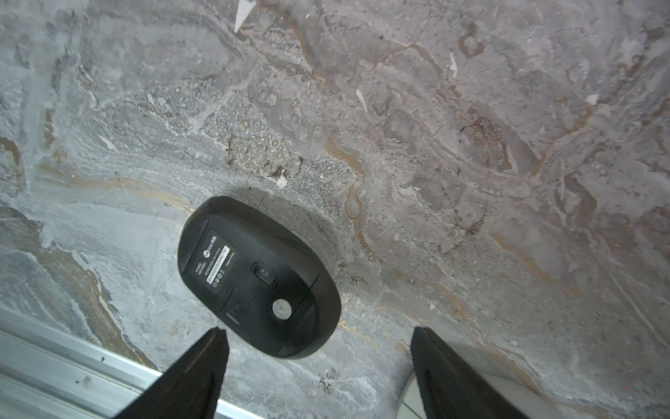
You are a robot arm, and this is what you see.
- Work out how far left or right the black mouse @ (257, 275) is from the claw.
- 1.3 inches to the left
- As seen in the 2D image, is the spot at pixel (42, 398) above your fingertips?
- no
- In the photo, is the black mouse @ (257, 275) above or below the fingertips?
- above
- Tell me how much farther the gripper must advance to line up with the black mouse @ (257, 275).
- approx. 1.2 inches
